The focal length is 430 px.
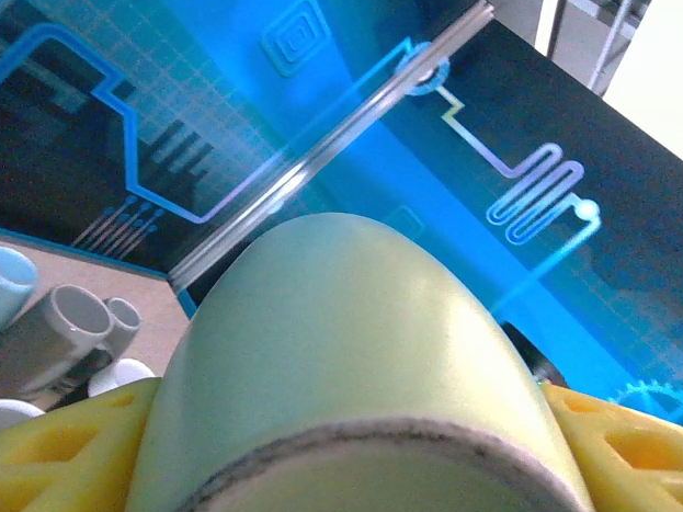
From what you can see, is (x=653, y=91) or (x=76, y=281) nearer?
(x=76, y=281)

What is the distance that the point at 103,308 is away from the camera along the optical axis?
506mm

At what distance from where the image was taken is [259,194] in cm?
98.7

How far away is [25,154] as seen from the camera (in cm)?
59.1

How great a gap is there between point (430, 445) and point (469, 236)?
2.736 feet

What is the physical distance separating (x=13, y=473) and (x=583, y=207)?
2.949 feet

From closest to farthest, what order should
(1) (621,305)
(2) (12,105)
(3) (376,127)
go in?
(2) (12,105) < (1) (621,305) < (3) (376,127)

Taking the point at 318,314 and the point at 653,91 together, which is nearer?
the point at 318,314

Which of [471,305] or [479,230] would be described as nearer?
[471,305]

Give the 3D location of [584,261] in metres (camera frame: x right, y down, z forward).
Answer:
(0.448, 0.010, 0.778)

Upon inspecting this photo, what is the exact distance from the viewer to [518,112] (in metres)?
0.87

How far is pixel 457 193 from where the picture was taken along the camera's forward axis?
87.6 centimetres

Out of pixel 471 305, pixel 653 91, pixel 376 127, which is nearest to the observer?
pixel 471 305

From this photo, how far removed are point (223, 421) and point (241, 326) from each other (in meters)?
0.02

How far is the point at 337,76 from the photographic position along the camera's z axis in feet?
2.80

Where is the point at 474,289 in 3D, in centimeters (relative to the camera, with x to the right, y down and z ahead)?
(25.8, 6.6, 83.0)

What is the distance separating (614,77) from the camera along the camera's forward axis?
243.4 cm

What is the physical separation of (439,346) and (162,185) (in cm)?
81.1

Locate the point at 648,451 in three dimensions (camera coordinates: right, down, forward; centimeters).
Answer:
(4.9, 3.1, 6.7)

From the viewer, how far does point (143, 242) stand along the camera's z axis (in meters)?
0.88

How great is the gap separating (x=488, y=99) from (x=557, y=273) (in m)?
0.39

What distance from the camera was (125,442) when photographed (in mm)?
74
